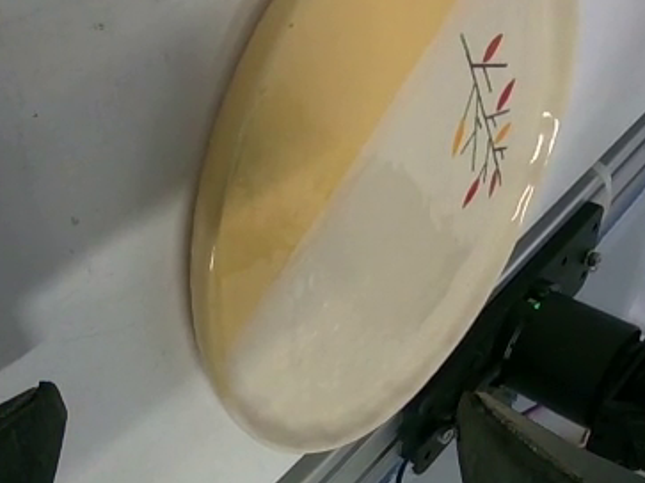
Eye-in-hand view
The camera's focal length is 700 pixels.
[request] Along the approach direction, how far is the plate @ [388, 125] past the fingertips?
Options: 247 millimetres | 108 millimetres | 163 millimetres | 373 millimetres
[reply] 108 millimetres
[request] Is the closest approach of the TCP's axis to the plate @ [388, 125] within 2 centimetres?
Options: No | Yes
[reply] No
